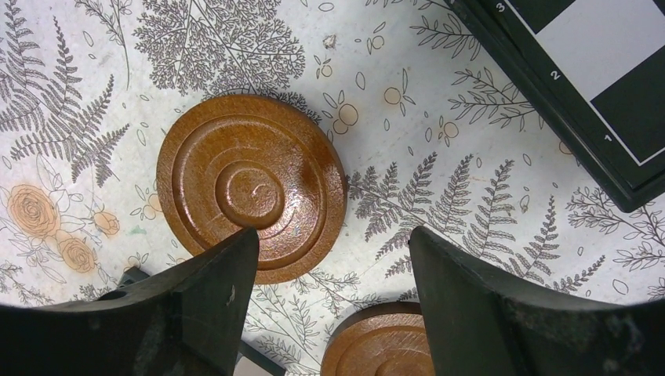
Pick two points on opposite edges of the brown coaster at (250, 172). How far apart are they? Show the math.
True span ≈ 10.8 cm
Edges: (162, 145), (341, 224)
Apparent span = sqrt((341 - 162)^2 + (224 - 145)^2) = 196 px
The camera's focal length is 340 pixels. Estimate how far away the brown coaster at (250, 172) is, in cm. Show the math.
Depth = focal length * true span / apparent span = 340 * 10.8 / 196 = 18.7 cm
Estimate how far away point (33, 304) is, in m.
0.258
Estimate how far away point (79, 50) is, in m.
0.192
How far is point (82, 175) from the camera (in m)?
0.216
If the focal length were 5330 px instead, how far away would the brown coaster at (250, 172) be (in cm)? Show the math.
Depth = focal length * true span / apparent span = 5330 * 10.8 / 196 = 293.7 cm
